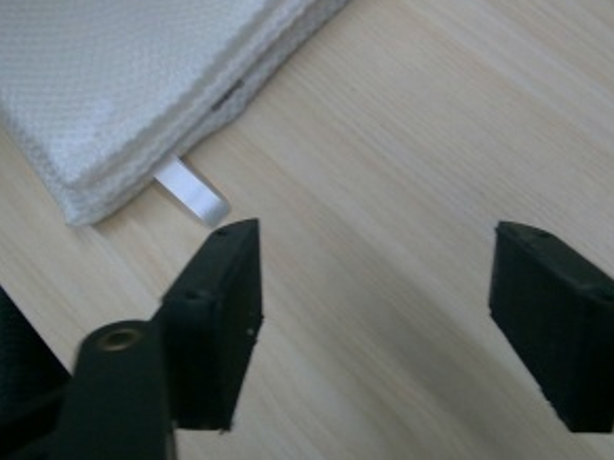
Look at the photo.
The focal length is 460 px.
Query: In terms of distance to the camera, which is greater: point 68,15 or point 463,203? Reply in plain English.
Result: It would be point 68,15.
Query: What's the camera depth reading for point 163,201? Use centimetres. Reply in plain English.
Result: Point 163,201 sits about 18.2 cm away.
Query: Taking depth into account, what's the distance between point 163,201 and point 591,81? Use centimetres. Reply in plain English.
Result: 16.7 cm
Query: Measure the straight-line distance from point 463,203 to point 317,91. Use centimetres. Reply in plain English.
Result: That's roughly 7.1 cm.
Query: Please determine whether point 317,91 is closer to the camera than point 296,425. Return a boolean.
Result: False
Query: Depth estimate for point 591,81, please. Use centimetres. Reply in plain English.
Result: Around 16.0 cm.
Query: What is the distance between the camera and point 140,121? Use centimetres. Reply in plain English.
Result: Its depth is about 18.2 cm.
